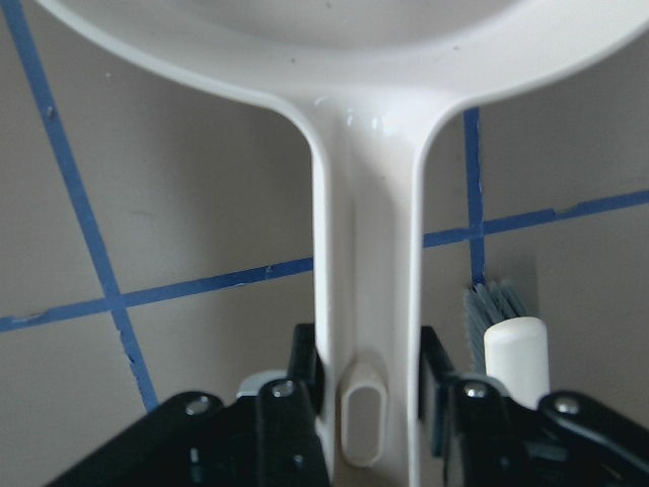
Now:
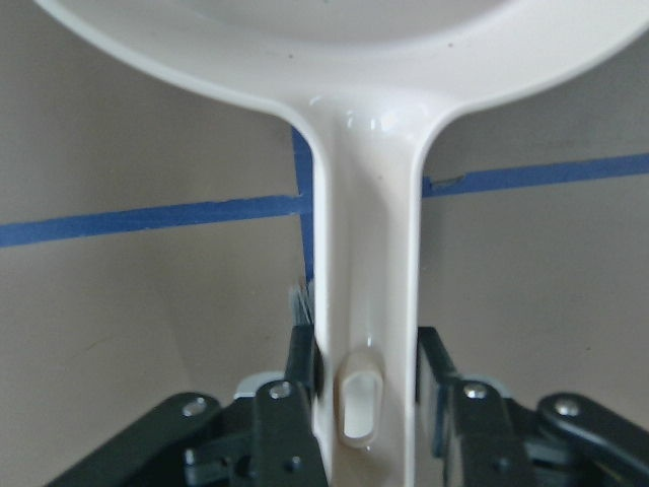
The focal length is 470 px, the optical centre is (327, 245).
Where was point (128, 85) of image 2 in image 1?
hidden
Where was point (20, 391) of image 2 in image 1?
hidden
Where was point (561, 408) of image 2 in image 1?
on the gripper
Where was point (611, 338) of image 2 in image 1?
out of view
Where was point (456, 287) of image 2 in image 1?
[578, 298]
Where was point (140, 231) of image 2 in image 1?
hidden
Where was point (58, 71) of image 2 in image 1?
hidden
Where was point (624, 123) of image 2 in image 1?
out of view
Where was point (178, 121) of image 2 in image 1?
hidden
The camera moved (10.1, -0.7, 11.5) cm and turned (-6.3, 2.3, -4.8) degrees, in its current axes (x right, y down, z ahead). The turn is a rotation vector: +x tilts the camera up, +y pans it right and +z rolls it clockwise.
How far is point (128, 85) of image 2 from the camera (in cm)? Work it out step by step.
In image 1: hidden, so can't triangulate
Depth by eye ≈ 18.3 cm
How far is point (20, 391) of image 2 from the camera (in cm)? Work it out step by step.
In image 1: hidden, so can't triangulate
Depth by eye ≈ 22.6 cm
